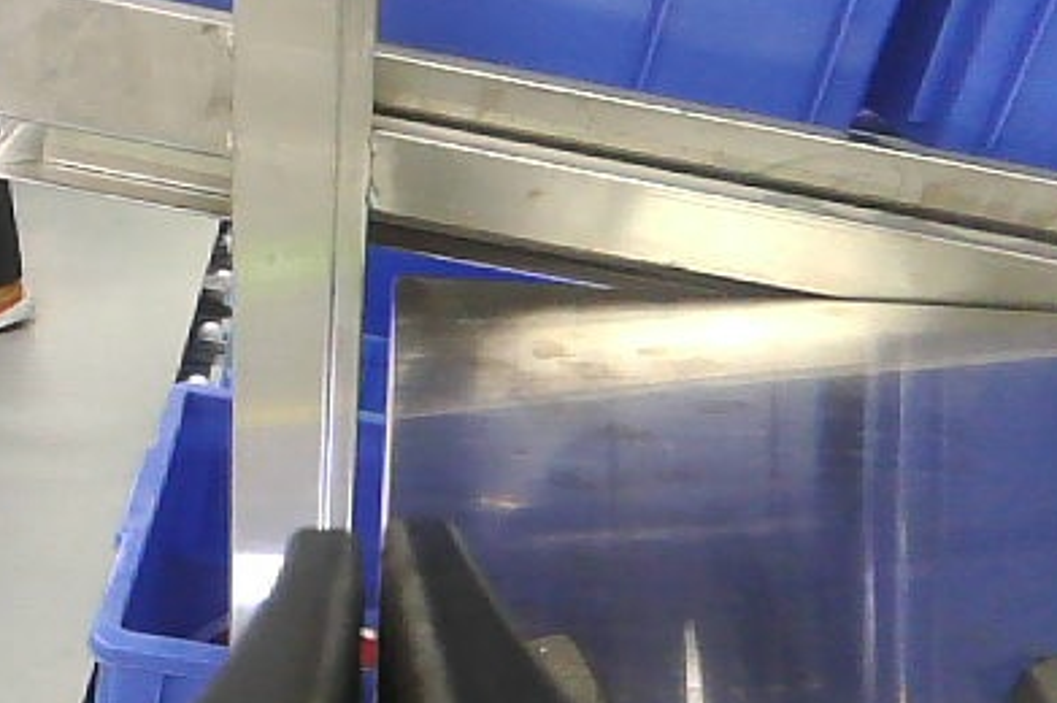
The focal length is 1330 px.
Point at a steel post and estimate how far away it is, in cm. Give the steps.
Location: (312, 93)
Endpoints: (233, 155), (368, 157)
Size in the image = √((368 - 233)² + (157 - 155)²) = 135 px
True size ≈ 6.2 cm
Distance from the camera = focal length × true size / size in the image = 1330 × 6.2 / 135 = 61.1 cm
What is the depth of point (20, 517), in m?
1.953
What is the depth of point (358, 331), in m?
0.649
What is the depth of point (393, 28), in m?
0.741
